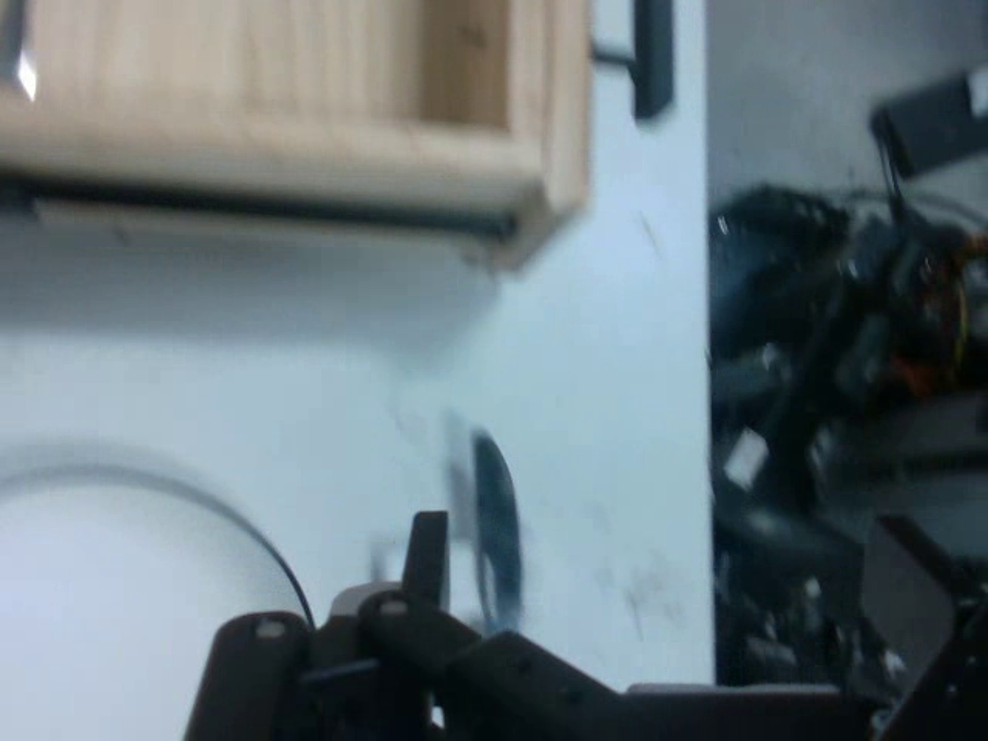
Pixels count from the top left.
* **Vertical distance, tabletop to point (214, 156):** 3.9 inches
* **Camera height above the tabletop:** 16.1 inches
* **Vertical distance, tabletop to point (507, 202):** 3.1 inches
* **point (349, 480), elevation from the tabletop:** 0.0 inches
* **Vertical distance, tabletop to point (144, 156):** 3.7 inches
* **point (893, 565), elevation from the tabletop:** 10.5 inches
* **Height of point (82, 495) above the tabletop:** 0.0 inches
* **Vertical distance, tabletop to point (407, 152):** 4.1 inches
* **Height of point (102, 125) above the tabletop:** 4.2 inches
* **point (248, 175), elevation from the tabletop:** 3.3 inches
